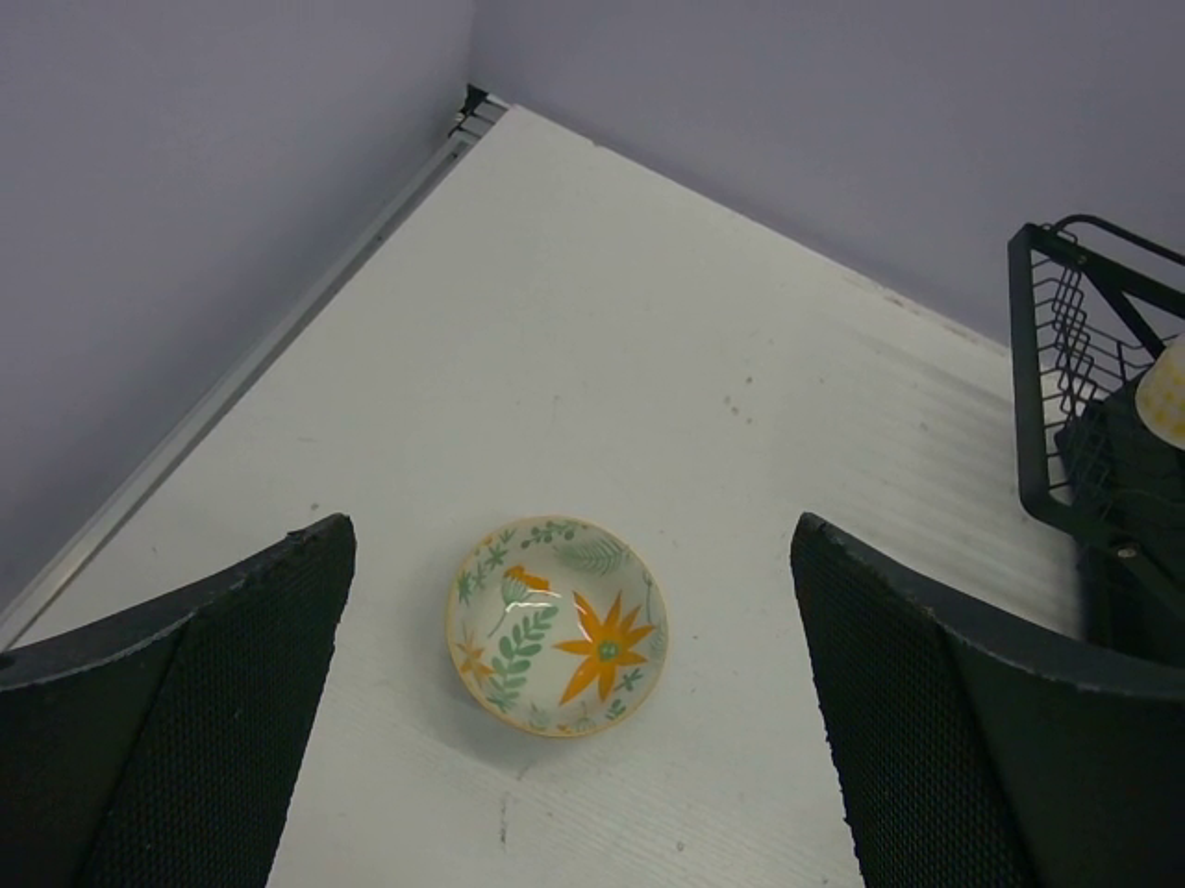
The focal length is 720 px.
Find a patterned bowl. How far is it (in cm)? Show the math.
Pixel: (558, 611)
Endpoints: (447, 626), (665, 626)
Apparent span = 665 − 447 = 218 px
Actual span ≈ 11.9 cm
Distance from the camera = focal length × actual span ÷ apparent span = 720 × 11.9 ÷ 218 = 39.3 cm
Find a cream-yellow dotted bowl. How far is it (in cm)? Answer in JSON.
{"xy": [1158, 383], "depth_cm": 50.4}
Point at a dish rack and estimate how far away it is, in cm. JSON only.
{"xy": [1134, 480], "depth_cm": 55.3}
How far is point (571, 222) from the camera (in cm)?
63.8
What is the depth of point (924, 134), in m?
0.61
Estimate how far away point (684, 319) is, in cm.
61.0
